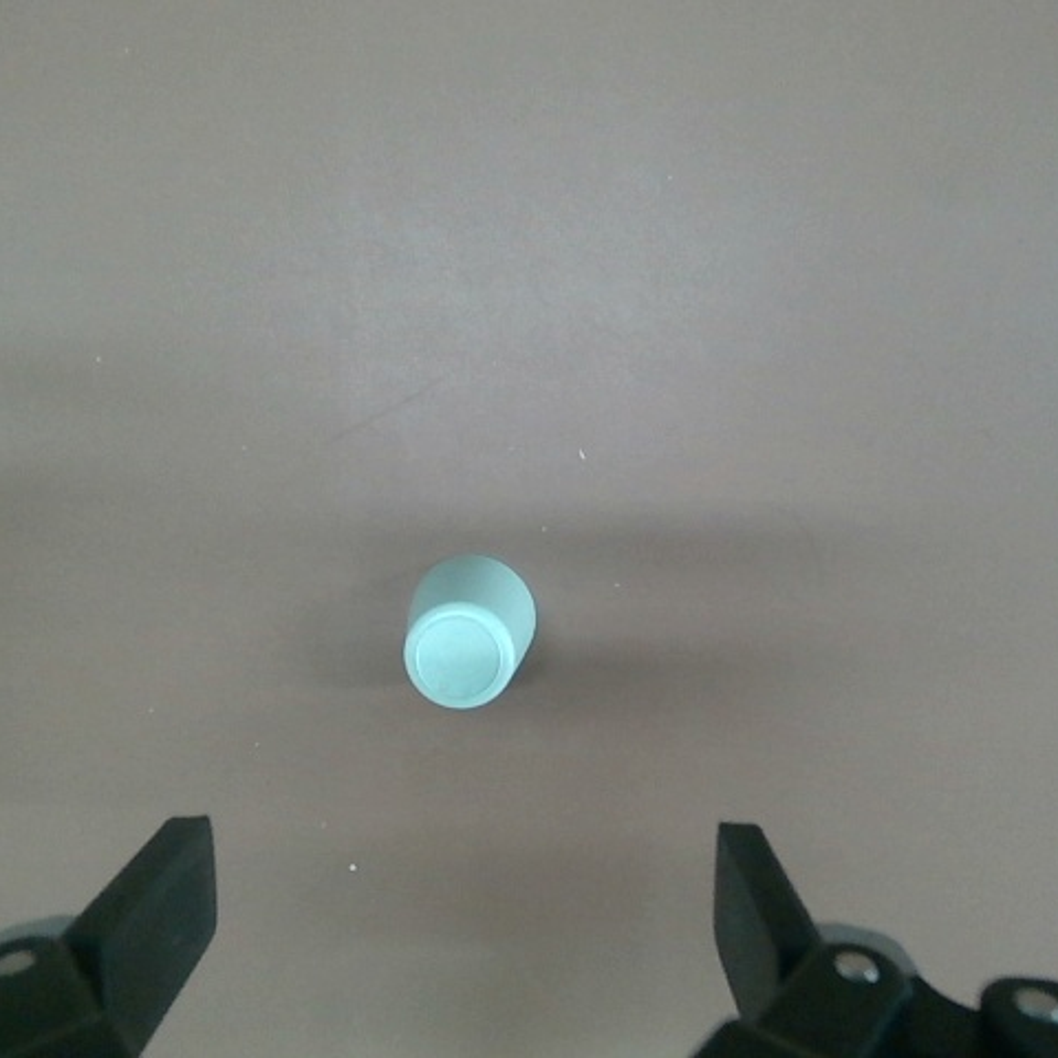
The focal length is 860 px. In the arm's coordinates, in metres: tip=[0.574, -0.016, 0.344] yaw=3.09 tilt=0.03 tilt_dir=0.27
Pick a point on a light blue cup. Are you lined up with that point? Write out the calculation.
Light blue cup: at (472, 607)
Where the gripper would land: (523, 559)
Error right in the image ≈ -0.022 m
Error up in the image ≈ -0.011 m
Image right, in the arm's axes = (cos(yaw), sin(yaw)) = (cos(3.09), sin(3.09)) = (-0.999, 0.052)
Image up, in the arm's axes = (-sin(yaw), cos(yaw)) = (-0.052, -0.999)
Move = error right * image right + error up * image up = -0.022 * (-0.999, 0.052) + (-0.011) * (-0.052, -0.999) = (0.023, 0.010) m
Goal = tip + move = (0.574, -0.016) + (0.023, 0.010) = (0.597, -0.006) m
Length of the move = sqrt(0.023^2 + 0.010^2) = 0.025 m
Lined up (within 0.02 m)? 0.025 >= 0.02, so no
